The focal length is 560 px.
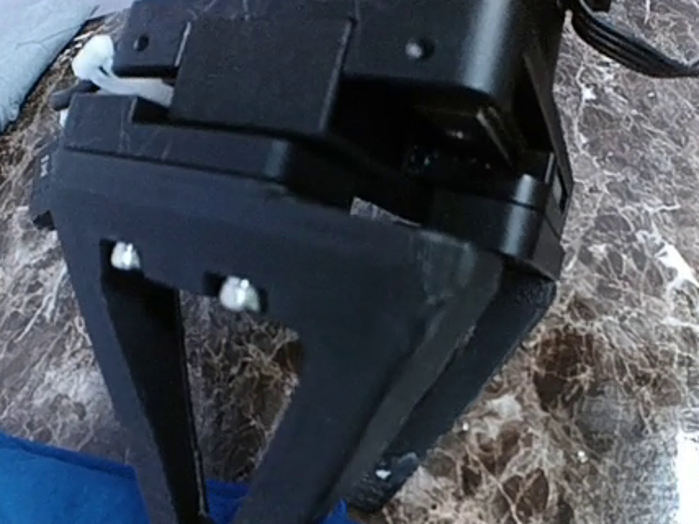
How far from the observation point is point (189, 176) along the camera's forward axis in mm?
62

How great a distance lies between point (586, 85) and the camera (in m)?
0.236

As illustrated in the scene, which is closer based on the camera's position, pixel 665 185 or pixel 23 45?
pixel 665 185

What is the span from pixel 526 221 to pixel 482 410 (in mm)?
93

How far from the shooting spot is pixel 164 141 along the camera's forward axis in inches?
2.53

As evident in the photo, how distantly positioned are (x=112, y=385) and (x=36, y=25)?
0.402 m

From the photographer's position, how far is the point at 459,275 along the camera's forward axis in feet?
0.166

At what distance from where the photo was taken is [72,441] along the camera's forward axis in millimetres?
181

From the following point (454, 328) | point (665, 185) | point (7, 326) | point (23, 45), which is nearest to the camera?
point (454, 328)

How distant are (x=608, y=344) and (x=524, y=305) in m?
0.057

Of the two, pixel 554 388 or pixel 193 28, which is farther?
pixel 554 388

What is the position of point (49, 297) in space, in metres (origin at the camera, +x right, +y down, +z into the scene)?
(-0.133, 0.014, 0.225)

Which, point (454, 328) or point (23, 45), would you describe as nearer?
point (454, 328)

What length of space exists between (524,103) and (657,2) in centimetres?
28.7

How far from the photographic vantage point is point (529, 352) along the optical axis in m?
0.169

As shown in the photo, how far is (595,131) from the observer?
218 millimetres

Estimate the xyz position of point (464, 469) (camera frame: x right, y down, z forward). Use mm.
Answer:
(33, 59, 153)

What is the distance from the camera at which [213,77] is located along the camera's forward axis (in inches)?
2.59

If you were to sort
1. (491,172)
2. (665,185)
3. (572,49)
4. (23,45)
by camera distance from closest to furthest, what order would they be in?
1. (491,172)
2. (665,185)
3. (572,49)
4. (23,45)

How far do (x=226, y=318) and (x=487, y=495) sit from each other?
109 mm

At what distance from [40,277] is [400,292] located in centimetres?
23.5

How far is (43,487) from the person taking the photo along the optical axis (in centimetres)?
13.8

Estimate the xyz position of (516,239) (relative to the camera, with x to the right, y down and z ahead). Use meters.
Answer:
(0.026, -0.004, 0.085)
